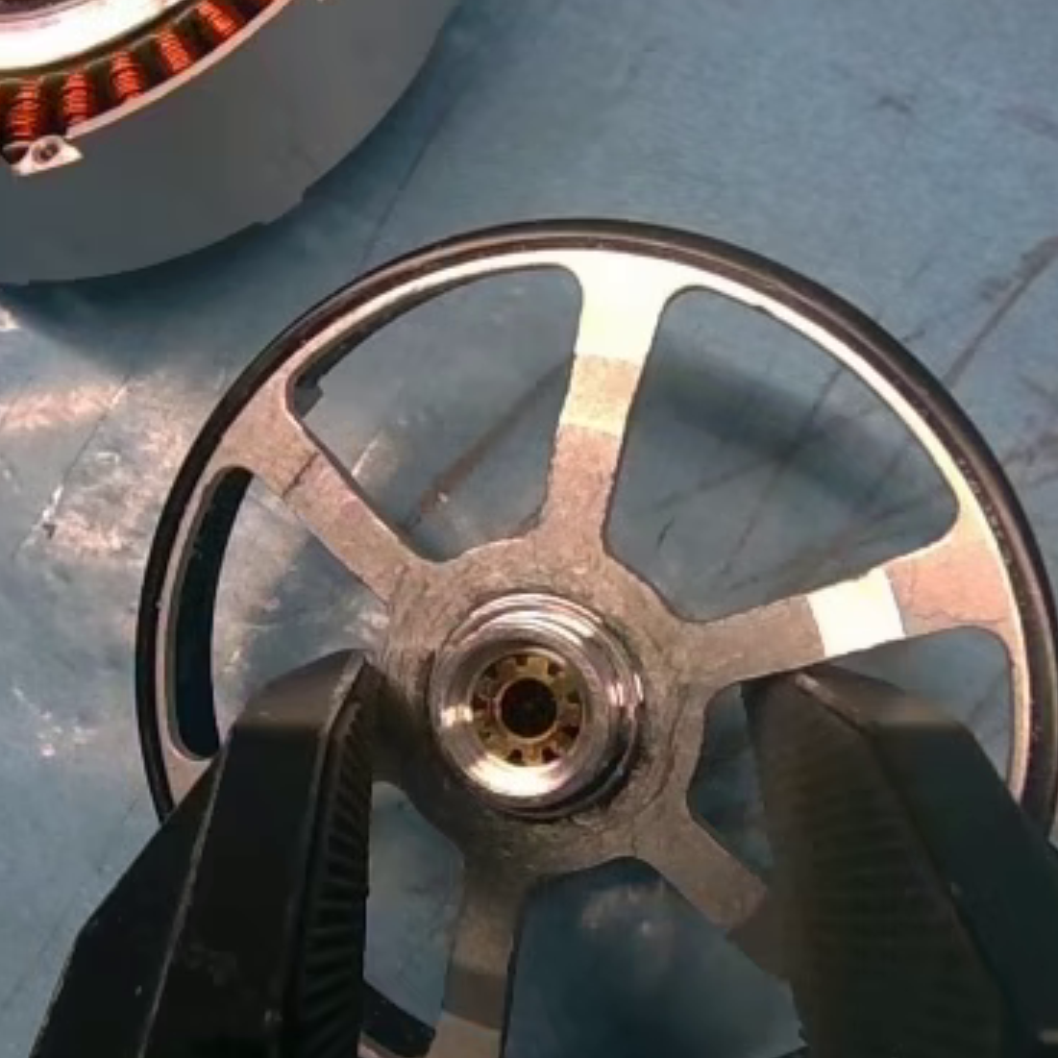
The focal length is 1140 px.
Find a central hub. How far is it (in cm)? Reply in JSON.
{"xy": [537, 690], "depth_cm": 9.5}
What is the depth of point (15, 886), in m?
0.141
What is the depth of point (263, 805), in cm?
7.2
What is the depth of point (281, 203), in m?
0.135
